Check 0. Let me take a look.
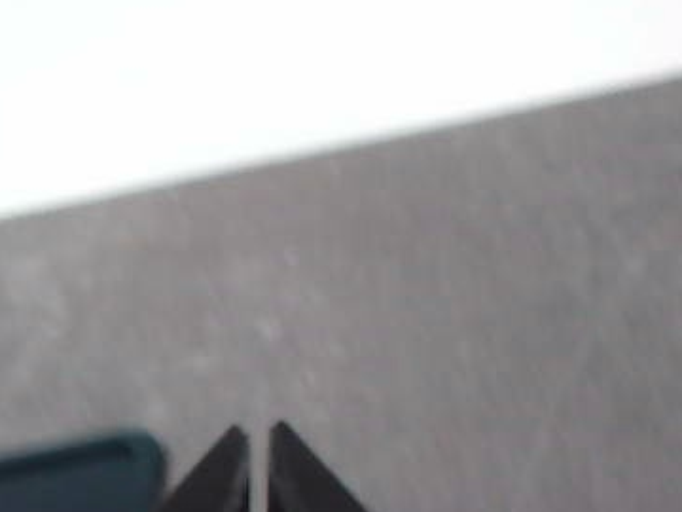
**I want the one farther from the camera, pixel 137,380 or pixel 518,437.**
pixel 137,380

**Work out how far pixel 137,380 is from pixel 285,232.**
182 mm

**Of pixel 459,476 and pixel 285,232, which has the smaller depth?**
pixel 459,476

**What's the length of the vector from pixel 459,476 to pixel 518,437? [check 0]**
35 mm

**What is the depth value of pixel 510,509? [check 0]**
354 mm

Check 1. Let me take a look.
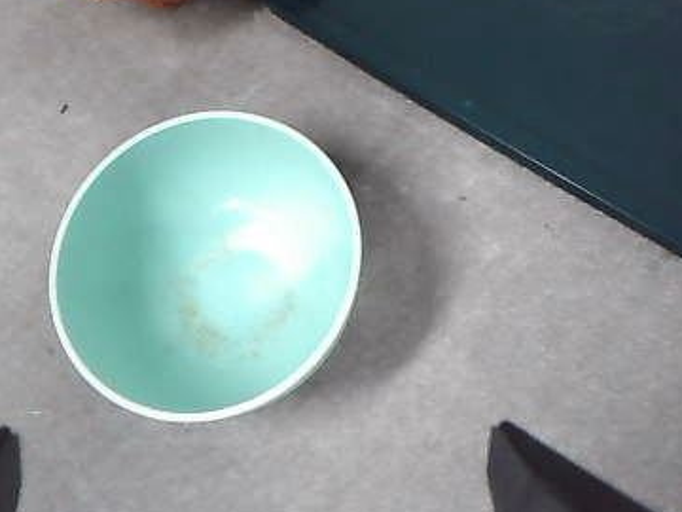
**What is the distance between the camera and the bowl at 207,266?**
366 mm

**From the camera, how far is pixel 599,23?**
369 mm

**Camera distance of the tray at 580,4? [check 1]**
373 mm

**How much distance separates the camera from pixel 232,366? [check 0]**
477 mm

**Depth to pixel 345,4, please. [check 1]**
395 mm

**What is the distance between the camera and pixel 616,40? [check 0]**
716 mm

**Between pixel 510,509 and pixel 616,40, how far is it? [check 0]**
480 mm

